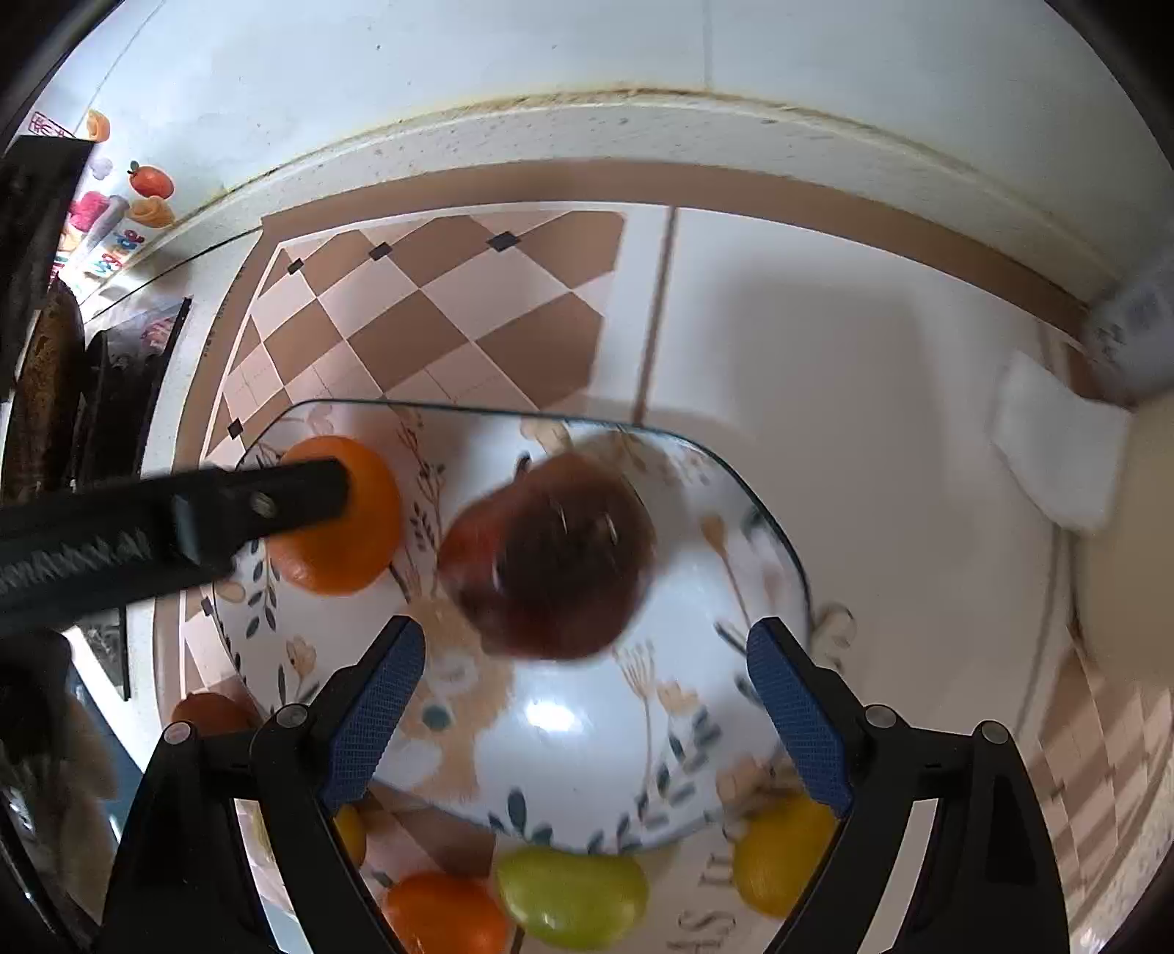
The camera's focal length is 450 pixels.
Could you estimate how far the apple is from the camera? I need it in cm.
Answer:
about 10.9 cm
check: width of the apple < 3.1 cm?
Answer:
nope
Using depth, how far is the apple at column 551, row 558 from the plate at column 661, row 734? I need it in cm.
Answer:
about 9.3 cm
